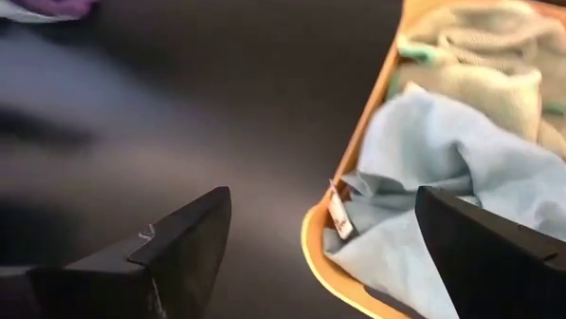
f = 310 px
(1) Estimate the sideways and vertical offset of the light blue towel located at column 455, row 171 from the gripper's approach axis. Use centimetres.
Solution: right: 10.4 centimetres and down: 3.8 centimetres
